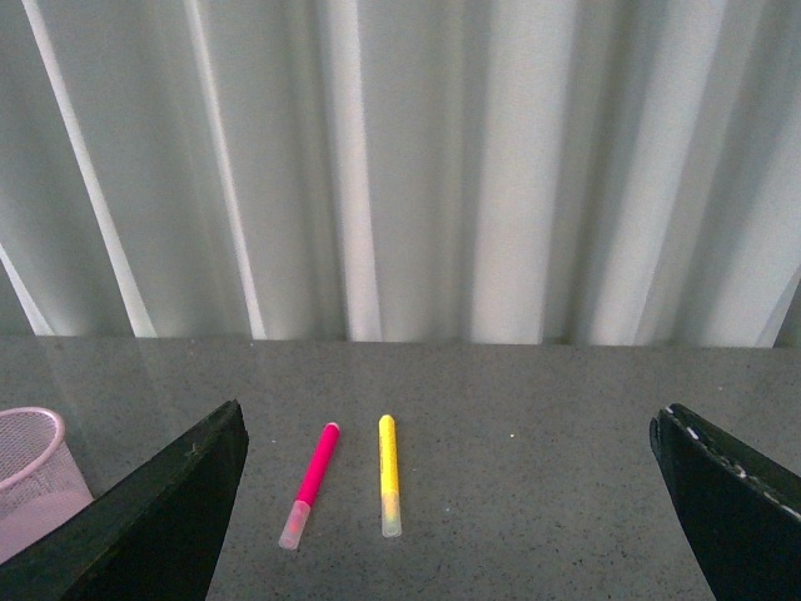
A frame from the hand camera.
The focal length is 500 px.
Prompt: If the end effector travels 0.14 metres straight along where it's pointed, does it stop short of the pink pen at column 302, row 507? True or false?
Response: true

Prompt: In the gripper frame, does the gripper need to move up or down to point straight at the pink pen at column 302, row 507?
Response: down

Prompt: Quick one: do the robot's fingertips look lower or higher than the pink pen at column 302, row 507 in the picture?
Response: higher

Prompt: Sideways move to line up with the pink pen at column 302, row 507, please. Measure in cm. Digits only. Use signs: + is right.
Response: -9

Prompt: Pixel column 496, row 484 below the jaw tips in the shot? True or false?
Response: true

